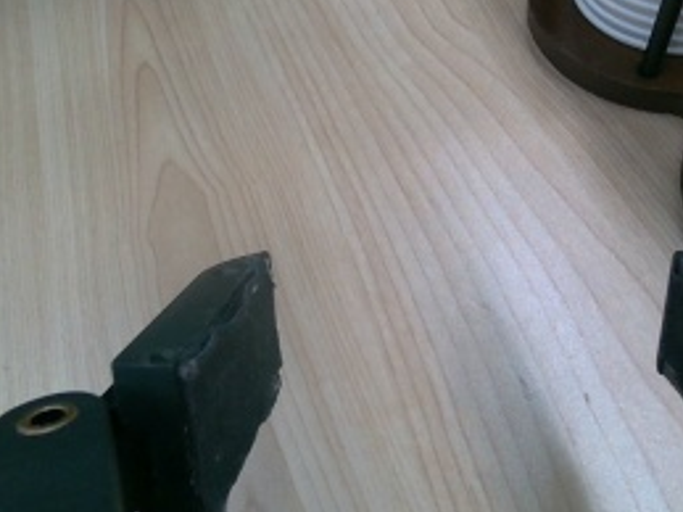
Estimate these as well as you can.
### What's the distance to pixel (399, 151) from the camera position, in centimetres? Format: JSON
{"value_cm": 20.4}

### Which of pixel (663, 157) or pixel (80, 236) is the shorter distance from the camera? Format: JSON
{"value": "pixel (663, 157)"}

### Distance from pixel (462, 241) to pixel (399, 151), in centimetres? Format: JSON
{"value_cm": 4.4}

### What is the depth separation between pixel (462, 241) and pixel (249, 96), the farther of the two, in centimetres? Format: JSON
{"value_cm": 5.3}

### Is the gap between the camera and pixel (170, 209) smaller than 50 centimetres? Format: JSON
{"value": true}

